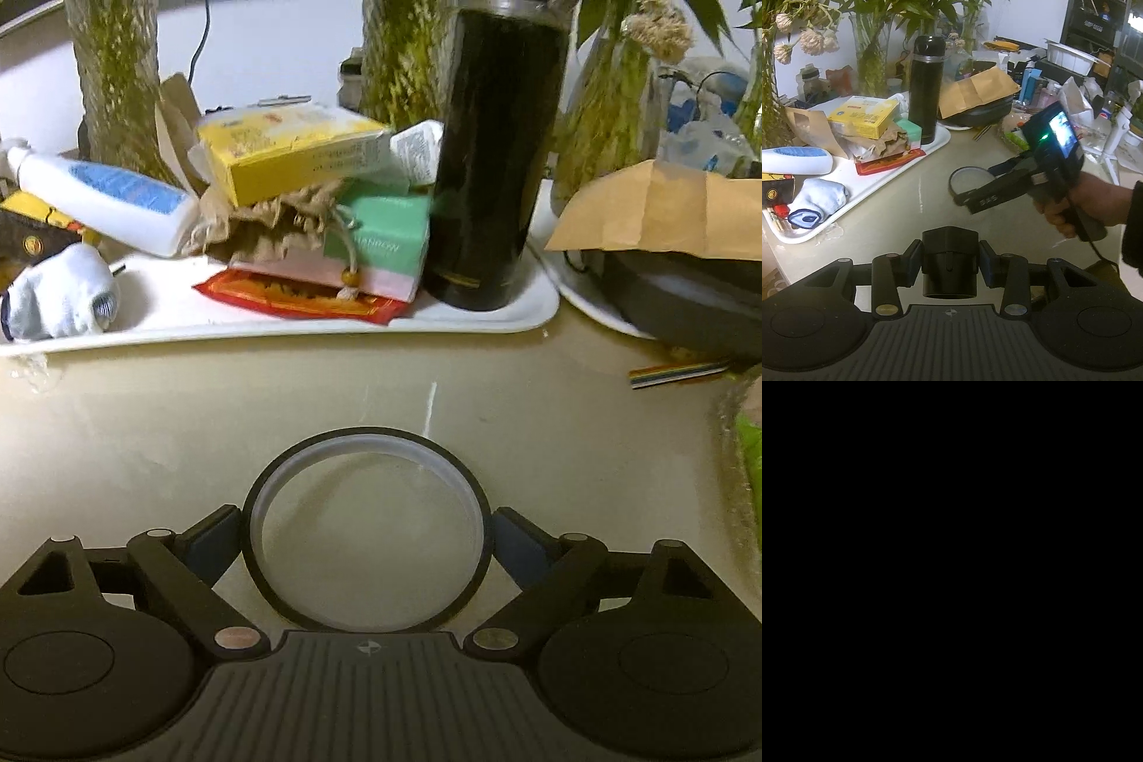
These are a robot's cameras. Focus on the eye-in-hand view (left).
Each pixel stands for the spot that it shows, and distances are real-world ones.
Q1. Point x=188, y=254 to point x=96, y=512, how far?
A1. about 21.8 centimetres

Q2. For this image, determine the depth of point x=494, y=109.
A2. about 19.6 centimetres

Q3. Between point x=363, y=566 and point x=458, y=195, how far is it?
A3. about 20.5 centimetres

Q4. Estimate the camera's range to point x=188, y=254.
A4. about 31.4 centimetres

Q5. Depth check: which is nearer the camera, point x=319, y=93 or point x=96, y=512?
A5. point x=96, y=512

